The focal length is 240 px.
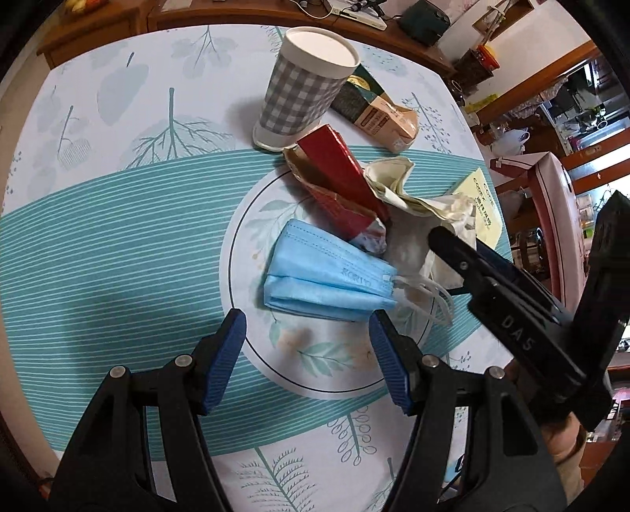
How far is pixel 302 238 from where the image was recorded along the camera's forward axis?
0.148 metres

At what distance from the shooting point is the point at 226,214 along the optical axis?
0.156 metres

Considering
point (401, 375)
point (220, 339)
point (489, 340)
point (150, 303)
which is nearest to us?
point (401, 375)

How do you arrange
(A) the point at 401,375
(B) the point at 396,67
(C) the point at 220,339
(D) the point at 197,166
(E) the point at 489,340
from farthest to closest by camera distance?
1. (B) the point at 396,67
2. (E) the point at 489,340
3. (D) the point at 197,166
4. (C) the point at 220,339
5. (A) the point at 401,375

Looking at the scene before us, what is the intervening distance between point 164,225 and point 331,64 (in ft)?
0.466

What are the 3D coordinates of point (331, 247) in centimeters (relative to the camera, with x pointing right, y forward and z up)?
(1.4, 15.0, 0.1)

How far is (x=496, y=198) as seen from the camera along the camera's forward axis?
30.1 centimetres

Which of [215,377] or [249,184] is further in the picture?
[249,184]

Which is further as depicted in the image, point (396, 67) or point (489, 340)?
point (396, 67)

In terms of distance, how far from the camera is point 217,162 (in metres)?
0.160

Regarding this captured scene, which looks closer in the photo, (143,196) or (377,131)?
(143,196)

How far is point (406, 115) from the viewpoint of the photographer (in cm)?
18.7

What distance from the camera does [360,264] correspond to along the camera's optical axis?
15.2cm

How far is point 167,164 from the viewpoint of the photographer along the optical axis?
0.146 metres

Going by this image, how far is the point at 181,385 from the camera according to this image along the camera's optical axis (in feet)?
0.205

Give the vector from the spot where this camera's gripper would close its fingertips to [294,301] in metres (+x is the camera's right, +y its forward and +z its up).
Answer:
(-0.009, 0.016, 0.003)

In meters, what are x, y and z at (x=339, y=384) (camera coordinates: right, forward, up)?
(0.023, 0.162, -0.102)

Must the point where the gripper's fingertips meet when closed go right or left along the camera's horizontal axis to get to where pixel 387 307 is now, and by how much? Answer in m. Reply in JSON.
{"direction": "right", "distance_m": 0.054}

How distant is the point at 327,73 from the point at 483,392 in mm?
164

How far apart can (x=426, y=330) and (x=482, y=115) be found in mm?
2112

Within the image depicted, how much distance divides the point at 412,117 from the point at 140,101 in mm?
247

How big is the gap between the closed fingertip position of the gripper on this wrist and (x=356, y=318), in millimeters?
50

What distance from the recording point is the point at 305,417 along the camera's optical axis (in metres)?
0.148

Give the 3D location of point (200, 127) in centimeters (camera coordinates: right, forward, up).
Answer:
(-8.4, 15.9, 9.4)

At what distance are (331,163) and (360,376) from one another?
158mm

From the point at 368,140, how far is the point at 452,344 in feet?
0.740

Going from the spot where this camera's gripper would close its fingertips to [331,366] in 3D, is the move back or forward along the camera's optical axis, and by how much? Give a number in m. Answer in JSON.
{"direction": "forward", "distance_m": 0.032}
